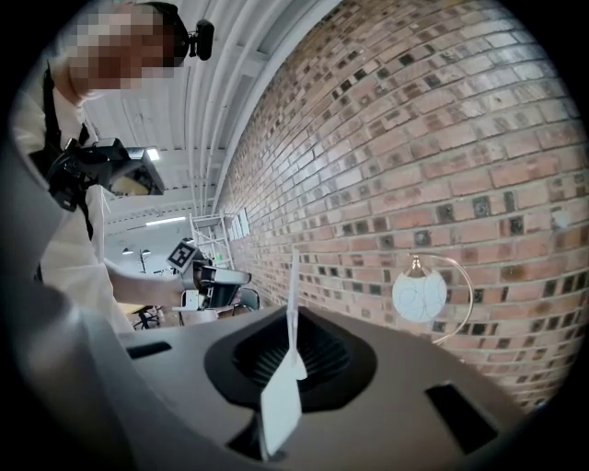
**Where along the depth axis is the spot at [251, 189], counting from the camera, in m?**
From the lens, the spot at [251, 189] is about 1.208 metres away.

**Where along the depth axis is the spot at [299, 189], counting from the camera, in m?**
From the lens, the spot at [299, 189] is about 0.703 metres away.

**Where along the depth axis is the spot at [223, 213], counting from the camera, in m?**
From the lens, the spot at [223, 213] is about 2.534 metres away.

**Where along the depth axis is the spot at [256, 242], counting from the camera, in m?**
From the lens, the spot at [256, 242] is about 1.336 metres away.

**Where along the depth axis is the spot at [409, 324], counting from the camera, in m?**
From the lens, the spot at [409, 324] is about 0.359 metres away.

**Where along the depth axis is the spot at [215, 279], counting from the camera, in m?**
From the lens, the spot at [215, 279] is about 0.266 metres away.

